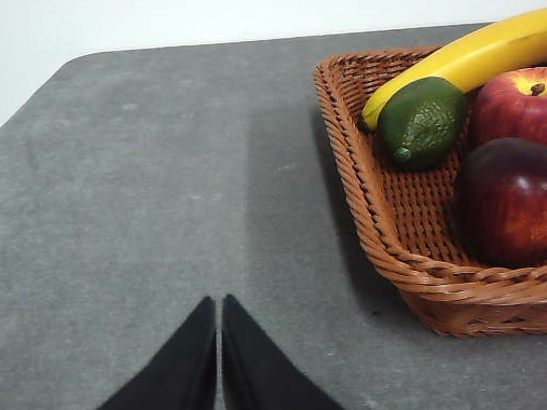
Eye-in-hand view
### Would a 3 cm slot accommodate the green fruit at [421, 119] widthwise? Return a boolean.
false

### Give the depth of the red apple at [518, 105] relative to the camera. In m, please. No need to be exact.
0.30 m

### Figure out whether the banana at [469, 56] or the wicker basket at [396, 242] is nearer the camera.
the wicker basket

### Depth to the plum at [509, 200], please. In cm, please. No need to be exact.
25 cm

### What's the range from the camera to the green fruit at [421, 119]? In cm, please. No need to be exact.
33 cm

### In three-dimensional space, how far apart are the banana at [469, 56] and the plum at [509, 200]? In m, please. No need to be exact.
0.18 m

